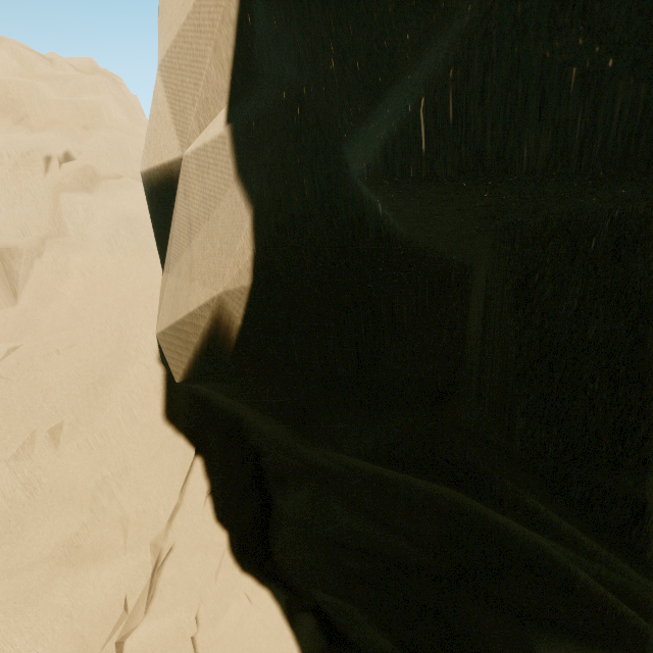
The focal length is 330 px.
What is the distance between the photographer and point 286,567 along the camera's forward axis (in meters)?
6.27

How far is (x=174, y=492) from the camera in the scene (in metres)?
5.71

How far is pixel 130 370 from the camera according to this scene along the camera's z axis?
544 cm

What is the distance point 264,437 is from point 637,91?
20.5ft

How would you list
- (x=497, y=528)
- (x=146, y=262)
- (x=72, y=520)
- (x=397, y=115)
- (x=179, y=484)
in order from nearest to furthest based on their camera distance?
(x=397, y=115), (x=497, y=528), (x=72, y=520), (x=179, y=484), (x=146, y=262)

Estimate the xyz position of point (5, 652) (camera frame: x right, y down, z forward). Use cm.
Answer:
(-407, 414, 414)

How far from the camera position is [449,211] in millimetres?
1191

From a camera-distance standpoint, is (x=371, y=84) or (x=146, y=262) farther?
(x=146, y=262)

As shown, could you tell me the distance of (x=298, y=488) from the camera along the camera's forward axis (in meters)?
5.62

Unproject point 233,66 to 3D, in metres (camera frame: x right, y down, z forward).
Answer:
(-0.59, -1.64, 2.06)

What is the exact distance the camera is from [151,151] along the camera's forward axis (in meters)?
2.71

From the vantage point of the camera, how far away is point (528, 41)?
2.41 ft

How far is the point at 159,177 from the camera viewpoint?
279 centimetres

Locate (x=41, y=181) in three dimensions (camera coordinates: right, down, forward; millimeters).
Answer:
(-4957, -2527, 5676)

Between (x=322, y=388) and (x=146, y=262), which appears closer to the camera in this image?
(x=322, y=388)

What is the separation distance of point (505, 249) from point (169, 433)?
598 cm

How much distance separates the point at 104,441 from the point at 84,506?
92 centimetres

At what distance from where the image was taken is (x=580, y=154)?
2.55 ft

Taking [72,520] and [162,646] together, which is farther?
[162,646]

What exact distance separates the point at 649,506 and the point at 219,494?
291 inches

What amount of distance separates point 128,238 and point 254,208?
5.33m

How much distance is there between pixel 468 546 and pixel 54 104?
10071mm

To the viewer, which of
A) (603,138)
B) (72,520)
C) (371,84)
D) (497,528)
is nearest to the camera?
(603,138)
